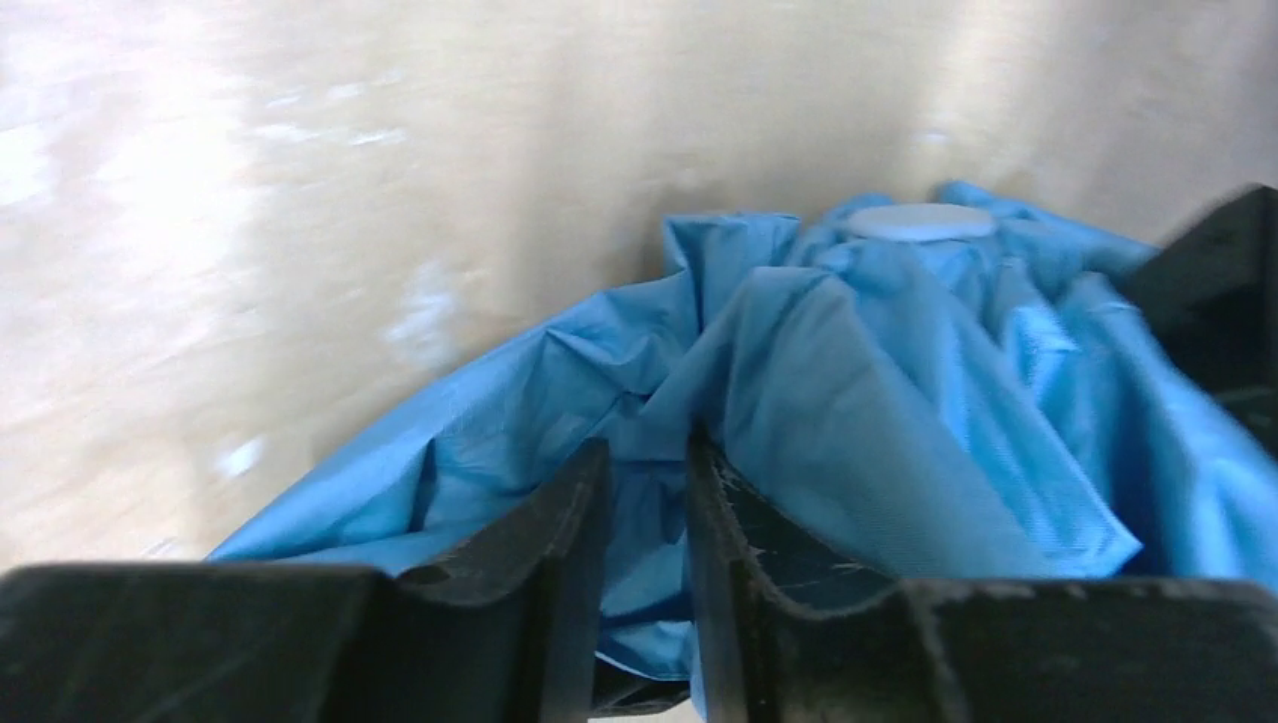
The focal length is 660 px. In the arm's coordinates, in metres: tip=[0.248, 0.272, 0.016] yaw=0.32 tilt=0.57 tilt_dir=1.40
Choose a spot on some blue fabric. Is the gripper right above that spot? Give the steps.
Blue fabric: at (938, 392)
Where the gripper would land: (643, 486)
Gap right in the picture ≈ 0.043 m
Gap up in the picture ≈ 0.031 m
Picture right, in the arm's axes = (cos(yaw), sin(yaw)) = (cos(0.32), sin(0.32)) = (0.949, 0.315)
Picture up, in the arm's axes = (-sin(yaw), cos(yaw)) = (-0.315, 0.949)
Move = gap right × picture right + gap up × picture up = 0.043 × (0.949, 0.315) + 0.031 × (-0.315, 0.949) = (0.031, 0.043) m
Goal = tip + move = (0.248, 0.272) + (0.031, 0.043) = (0.279, 0.315) m
Distance to move = √(0.031² + 0.043²) = 0.053 m
Lined up (within 0.02 m)? 0.053 ≥ 0.02, so no
